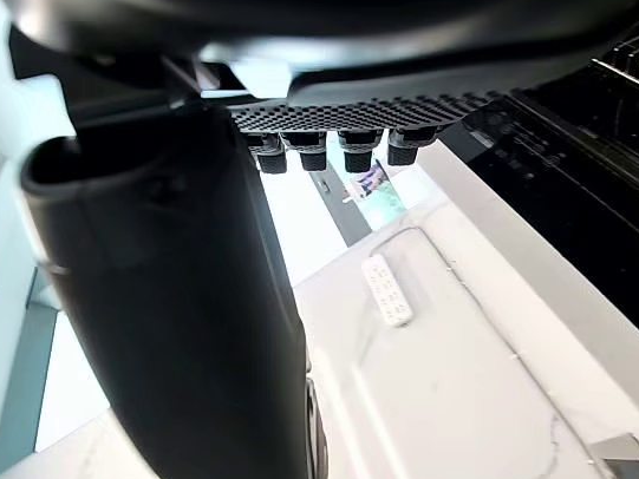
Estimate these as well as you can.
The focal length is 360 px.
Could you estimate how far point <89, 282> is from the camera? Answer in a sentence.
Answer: Point <89, 282> sits 4.9cm from the camera.
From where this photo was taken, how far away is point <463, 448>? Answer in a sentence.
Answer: Looking through the camera, point <463, 448> is about 74.8cm away.
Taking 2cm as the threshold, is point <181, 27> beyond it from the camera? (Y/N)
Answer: Y
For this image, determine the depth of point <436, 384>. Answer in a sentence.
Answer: Point <436, 384> appears at a camera distance of 83.3cm.
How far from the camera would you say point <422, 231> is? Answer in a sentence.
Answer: Point <422, 231> lies at roughly 104.8cm from the camera.
